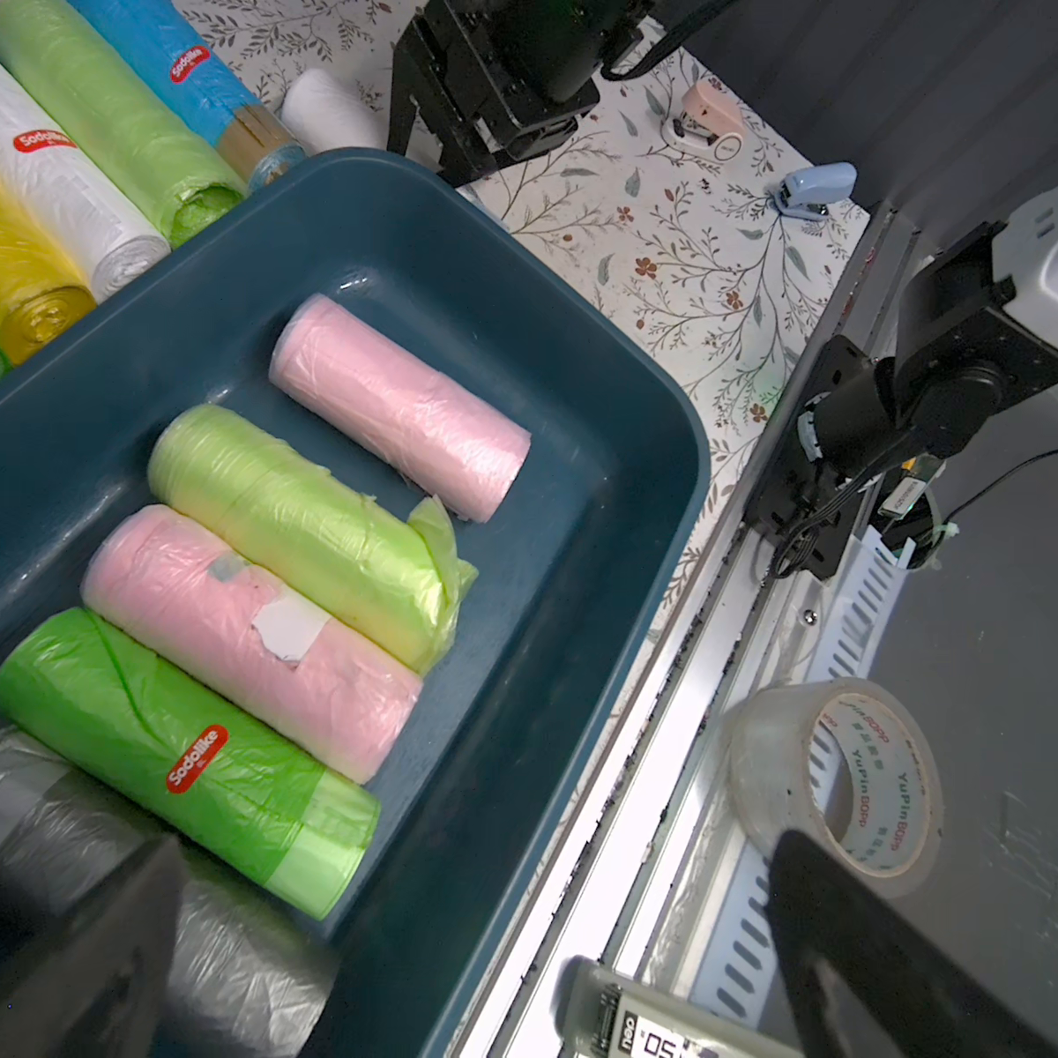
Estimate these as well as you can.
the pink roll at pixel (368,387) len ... 13.1 centimetres
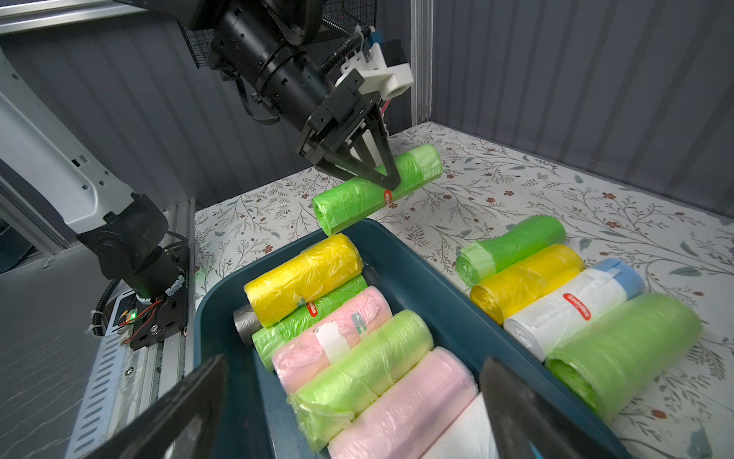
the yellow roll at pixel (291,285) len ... 12.8 centimetres
